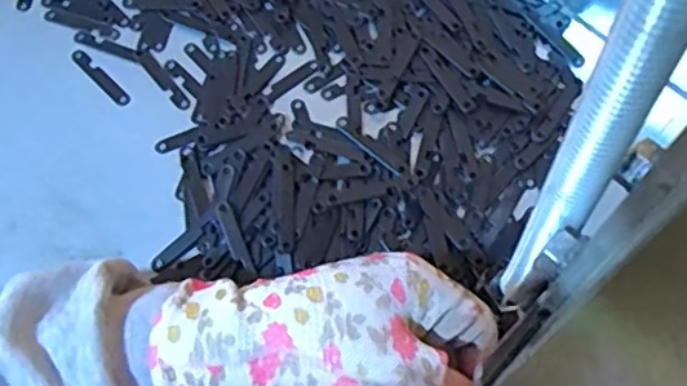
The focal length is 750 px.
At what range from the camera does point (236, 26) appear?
462 mm

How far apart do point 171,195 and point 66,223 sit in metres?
0.06

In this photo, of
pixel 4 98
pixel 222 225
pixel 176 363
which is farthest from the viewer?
pixel 4 98

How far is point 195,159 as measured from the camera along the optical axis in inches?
16.56

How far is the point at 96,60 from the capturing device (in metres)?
0.46

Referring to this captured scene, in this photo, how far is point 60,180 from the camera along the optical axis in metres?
0.42

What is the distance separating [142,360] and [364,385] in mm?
87

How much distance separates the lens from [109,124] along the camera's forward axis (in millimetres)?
437

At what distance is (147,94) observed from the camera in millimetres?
445

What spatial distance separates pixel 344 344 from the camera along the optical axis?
286 mm

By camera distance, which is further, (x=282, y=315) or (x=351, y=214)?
(x=351, y=214)

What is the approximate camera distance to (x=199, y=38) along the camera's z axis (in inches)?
18.15

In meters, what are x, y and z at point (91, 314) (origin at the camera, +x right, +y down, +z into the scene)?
(-0.097, 0.047, 0.286)

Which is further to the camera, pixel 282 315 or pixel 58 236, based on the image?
pixel 58 236

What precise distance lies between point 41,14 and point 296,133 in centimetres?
18.6

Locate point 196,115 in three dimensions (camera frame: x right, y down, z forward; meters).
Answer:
(-0.086, -0.045, 0.436)

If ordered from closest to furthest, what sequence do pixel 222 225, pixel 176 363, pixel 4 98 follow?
1. pixel 176 363
2. pixel 222 225
3. pixel 4 98

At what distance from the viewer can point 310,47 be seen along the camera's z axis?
0.46 meters

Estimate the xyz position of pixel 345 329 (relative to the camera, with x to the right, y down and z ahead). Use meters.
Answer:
(0.001, 0.053, 0.288)

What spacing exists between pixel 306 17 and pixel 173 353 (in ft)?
0.82

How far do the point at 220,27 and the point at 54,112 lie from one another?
0.366 ft

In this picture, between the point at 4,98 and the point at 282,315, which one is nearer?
the point at 282,315

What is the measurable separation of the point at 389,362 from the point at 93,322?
114 mm
